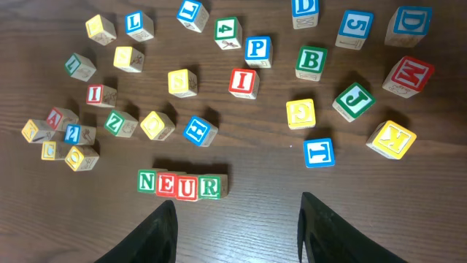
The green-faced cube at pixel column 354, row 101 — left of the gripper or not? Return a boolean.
False
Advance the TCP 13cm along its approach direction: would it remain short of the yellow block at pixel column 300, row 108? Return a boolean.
True
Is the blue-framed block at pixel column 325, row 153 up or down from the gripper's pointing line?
It's down in the gripper's frame.
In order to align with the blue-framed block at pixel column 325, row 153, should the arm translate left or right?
Pretty sure it's right.
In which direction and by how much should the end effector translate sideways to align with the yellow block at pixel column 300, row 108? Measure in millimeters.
I'd say 79mm right.
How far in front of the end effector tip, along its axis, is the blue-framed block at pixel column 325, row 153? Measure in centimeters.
15.4cm forward.
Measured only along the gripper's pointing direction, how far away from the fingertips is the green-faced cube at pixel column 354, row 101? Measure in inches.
That'd be 6.8in.
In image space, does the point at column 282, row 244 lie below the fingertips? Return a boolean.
True.
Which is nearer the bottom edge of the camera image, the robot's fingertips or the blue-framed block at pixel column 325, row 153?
The robot's fingertips are nearer the bottom of the camera image than the blue-framed block at pixel column 325, row 153.
